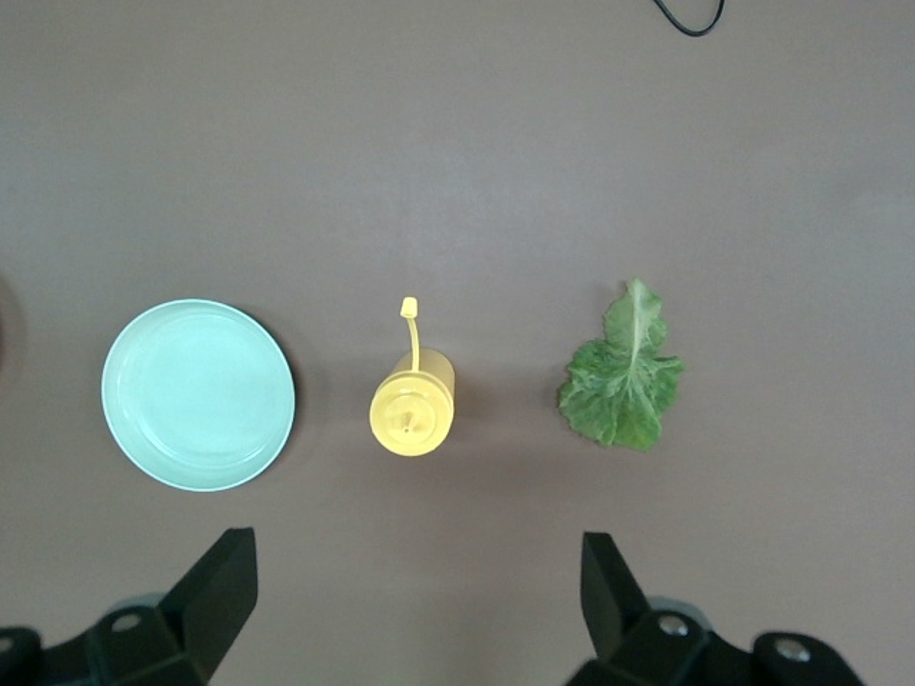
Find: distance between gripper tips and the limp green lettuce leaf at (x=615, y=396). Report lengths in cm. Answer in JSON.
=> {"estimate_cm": 42.6}
